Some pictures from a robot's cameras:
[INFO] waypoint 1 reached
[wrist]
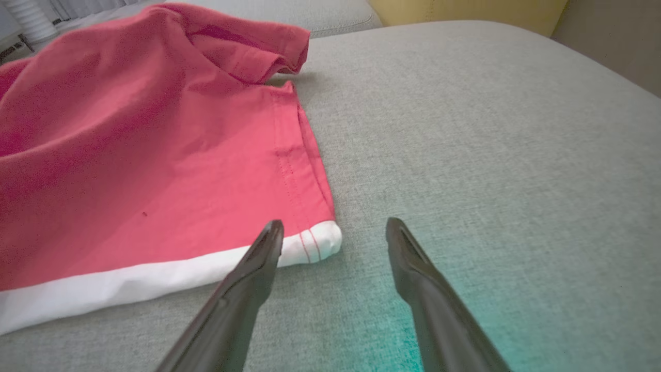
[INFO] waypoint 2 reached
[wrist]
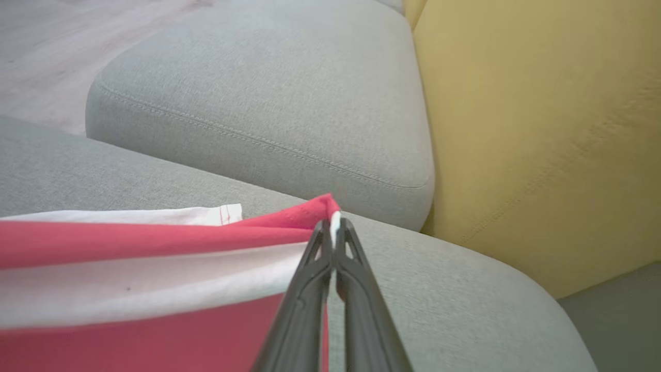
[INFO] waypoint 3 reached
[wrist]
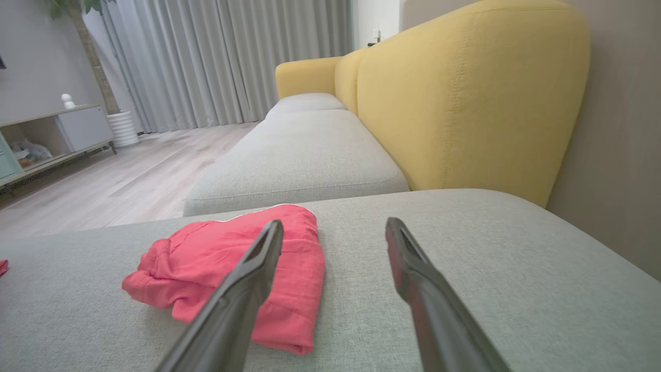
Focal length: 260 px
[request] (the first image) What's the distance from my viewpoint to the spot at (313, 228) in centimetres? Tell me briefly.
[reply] Estimated at 11.8 cm.
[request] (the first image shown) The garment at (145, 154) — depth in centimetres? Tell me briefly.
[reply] Depth: 15.5 cm.
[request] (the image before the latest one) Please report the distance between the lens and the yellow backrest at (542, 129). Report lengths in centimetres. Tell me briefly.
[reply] Roughly 30.2 cm from the viewpoint.
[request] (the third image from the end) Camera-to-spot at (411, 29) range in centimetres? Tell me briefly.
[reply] 30.7 cm from the camera.
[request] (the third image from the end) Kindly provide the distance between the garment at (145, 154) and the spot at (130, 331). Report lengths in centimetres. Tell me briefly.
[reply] Approximately 10.2 cm.
